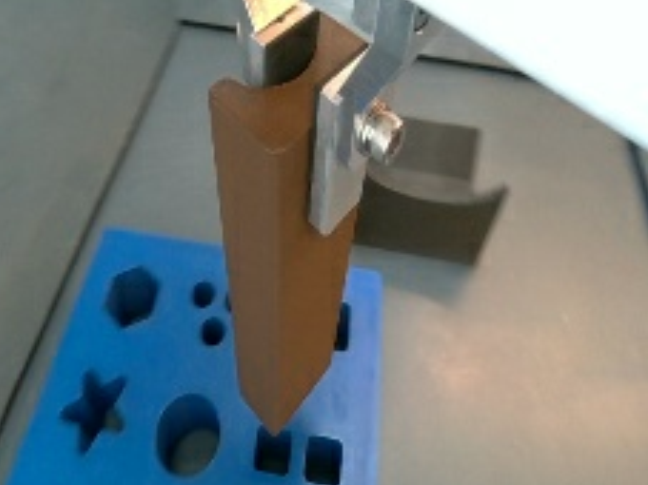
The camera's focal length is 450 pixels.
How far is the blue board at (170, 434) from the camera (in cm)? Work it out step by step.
Physical size ≈ 23.0 cm
Edge pixels: (30, 430), (378, 441)
Size in the image = √((378 − 30)² + (441 − 430)²) = 348 px
Depth = focal length × physical size / size in the image = 450 × 23.0 / 348 = 29.7 cm
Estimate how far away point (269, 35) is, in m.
0.130
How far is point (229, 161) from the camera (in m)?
0.144
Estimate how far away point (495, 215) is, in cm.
36.9
